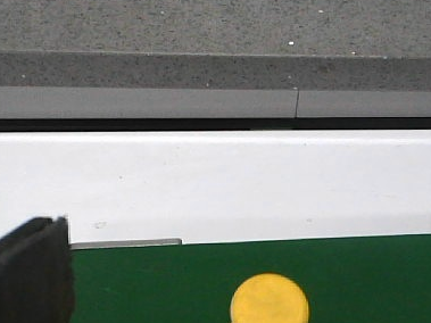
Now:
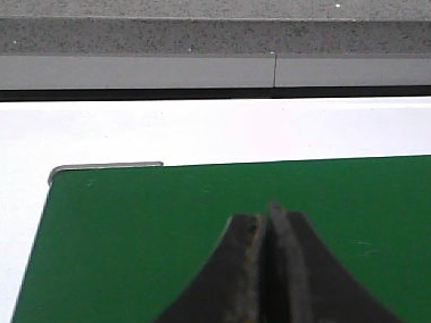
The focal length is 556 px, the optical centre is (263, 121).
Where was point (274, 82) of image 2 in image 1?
[296, 113]
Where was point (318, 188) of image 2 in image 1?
[347, 276]
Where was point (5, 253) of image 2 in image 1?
out of view
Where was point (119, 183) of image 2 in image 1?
[135, 268]
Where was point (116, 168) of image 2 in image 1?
[131, 248]
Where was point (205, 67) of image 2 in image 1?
[224, 100]
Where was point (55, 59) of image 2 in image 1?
[66, 92]
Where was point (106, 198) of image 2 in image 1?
[121, 288]
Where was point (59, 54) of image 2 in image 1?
[70, 87]
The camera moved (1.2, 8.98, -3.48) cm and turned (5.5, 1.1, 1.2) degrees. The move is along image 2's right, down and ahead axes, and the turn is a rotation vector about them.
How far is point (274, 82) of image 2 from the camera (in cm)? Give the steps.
In image 1: (296, 113)
Lens distortion: small
With the camera's turn undone = (296, 113) rotated by (-5.5, -1.1, -1.2) degrees = (286, 166)
Parallax in y = 166 - 82 = 84 px
Pixels from centre = 166 - 121 = 45 px
Depth = (focal length × move down - pixels from centre × move ahead) / parallax = (556 × 8.98 - 45 × (-3.48)) / 84 = (4992.88 - (-156.6)) / 84 = 5149.48 / 84 = 61.3 cm
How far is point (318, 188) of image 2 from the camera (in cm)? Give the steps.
In image 1: (347, 276)
Lens distortion: small
With the camera's turn undone = (347, 276) rotated by (-5.5, -1.1, -1.2) degrees = (343, 333)
Parallax in y = 333 - 188 = 145 px
Pixels from centre = 333 - 121 = 212 px
Depth = (focal length × move down - pixels from centre × move ahead) / parallax = (556 × 8.98 - 212 × (-3.48)) / 145 = (4992.88 - (-737.76)) / 145 = 5730.64 / 145 = 39.5 cm
